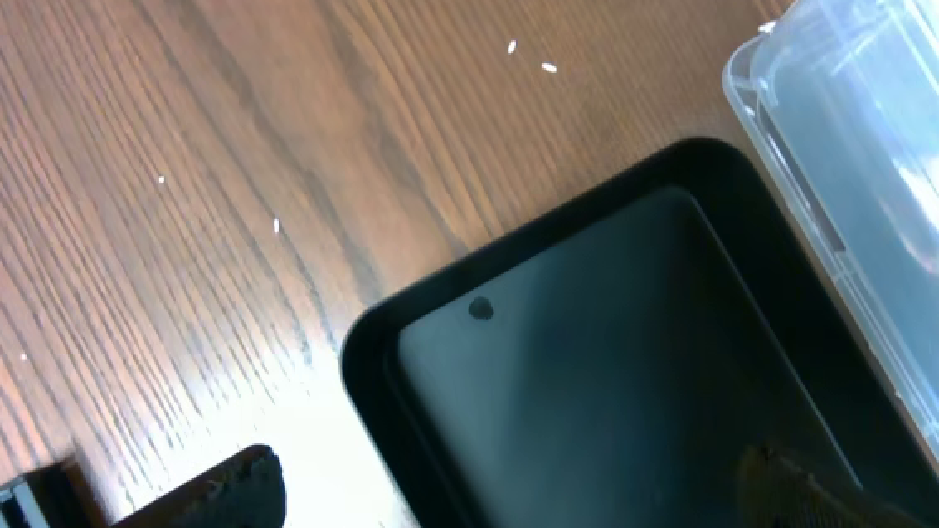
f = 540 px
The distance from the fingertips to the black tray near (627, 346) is 169 mm.
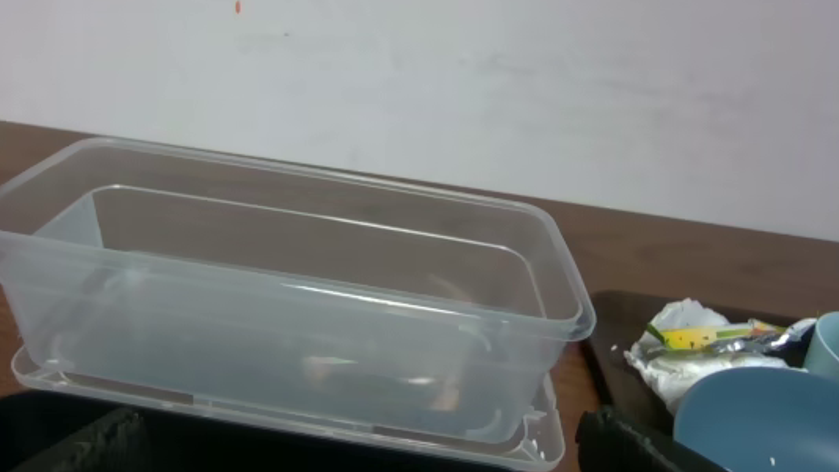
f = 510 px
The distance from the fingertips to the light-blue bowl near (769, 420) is 331 mm.
